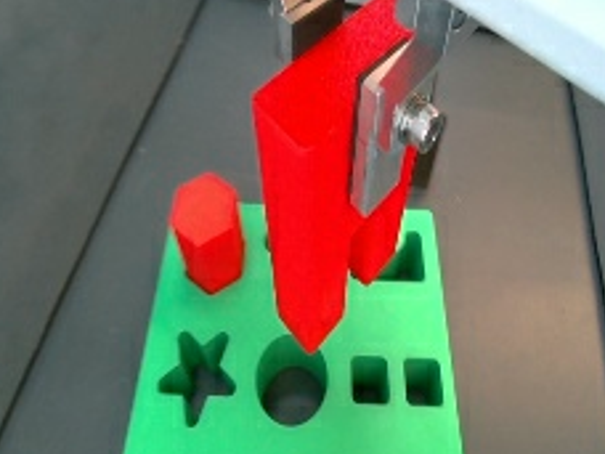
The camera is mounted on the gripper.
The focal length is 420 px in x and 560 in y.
Question: Relative to the green board @ [248, 452], is the short red hexagonal peg up or down in the image?
Answer: up

Question: Considering the gripper fingers open to 8.1 cm, is the short red hexagonal peg too wide to fit between them? Answer yes or no.
Answer: no

Question: Right or left: which way would the short red hexagonal peg need to move to be horizontally centred in the frame?
Answer: right

